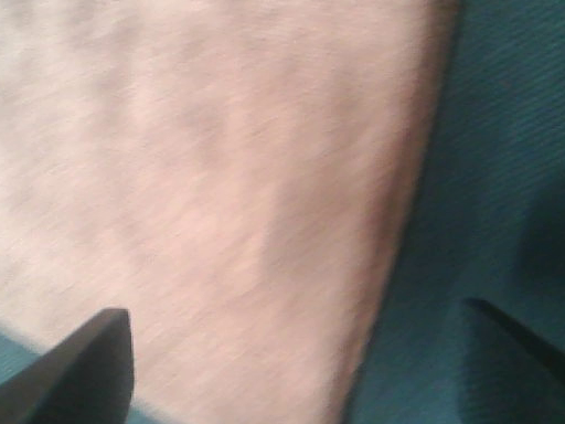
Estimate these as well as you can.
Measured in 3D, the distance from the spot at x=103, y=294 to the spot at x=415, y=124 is 12.1cm.
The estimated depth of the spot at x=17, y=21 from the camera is 18.3cm.
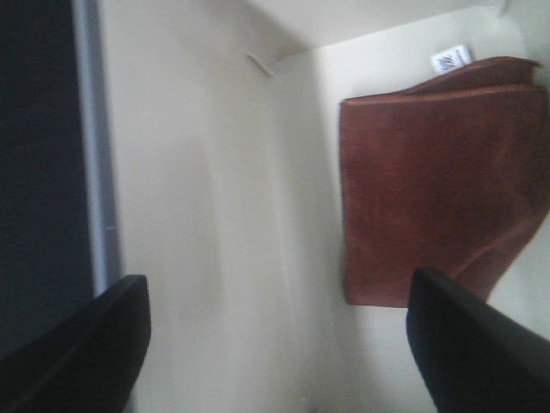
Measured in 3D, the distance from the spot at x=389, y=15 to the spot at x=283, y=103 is 11.2cm.
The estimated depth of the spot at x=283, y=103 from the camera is 38.7cm.
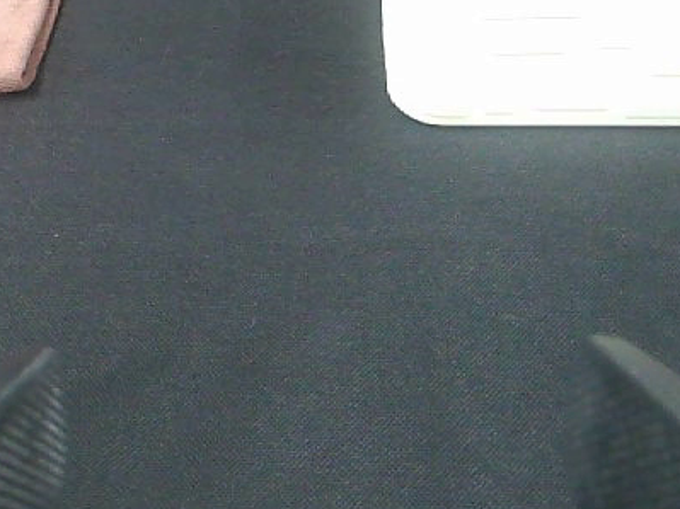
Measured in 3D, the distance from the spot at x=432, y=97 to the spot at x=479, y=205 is 6.4cm.
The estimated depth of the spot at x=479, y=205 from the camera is 45.1cm.
